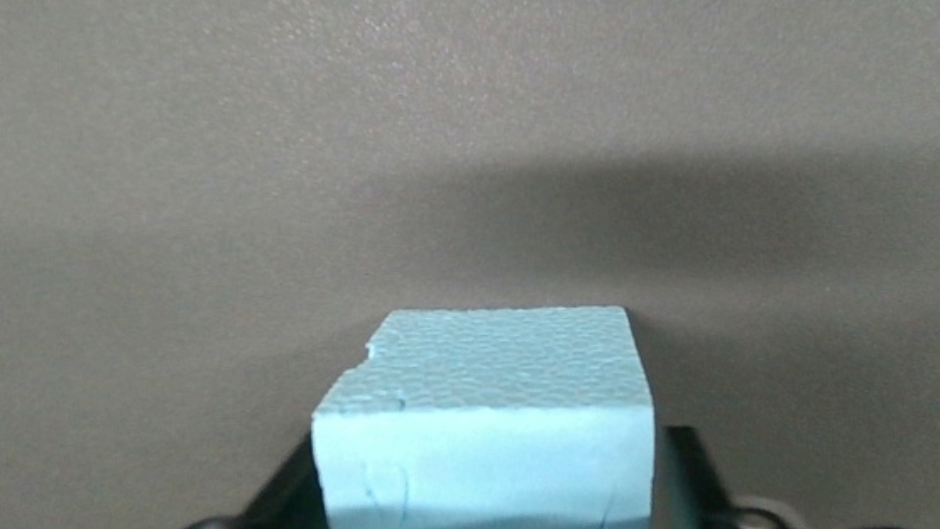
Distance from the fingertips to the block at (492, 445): 2.6 inches.
